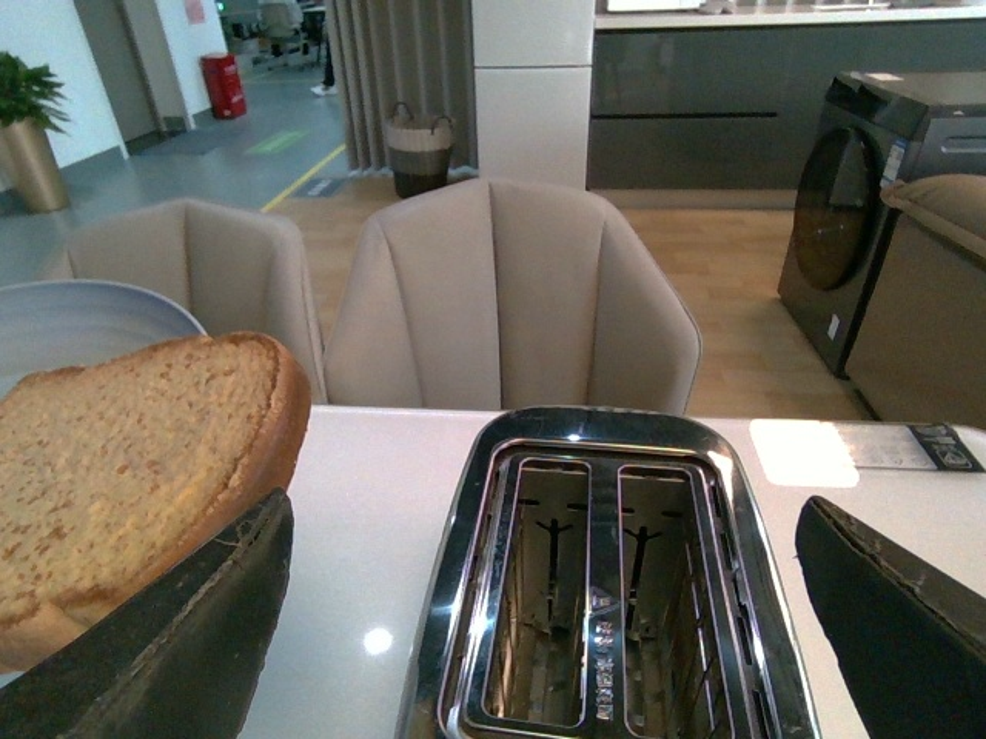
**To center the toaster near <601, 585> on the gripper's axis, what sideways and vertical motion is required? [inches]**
Right by 1.5in / down by 5.5in

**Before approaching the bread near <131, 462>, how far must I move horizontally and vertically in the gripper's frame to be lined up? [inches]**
Left by 4.8in / down by 1.9in

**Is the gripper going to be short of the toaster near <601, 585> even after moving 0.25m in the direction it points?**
No

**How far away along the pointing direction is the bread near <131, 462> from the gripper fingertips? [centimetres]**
7.6cm

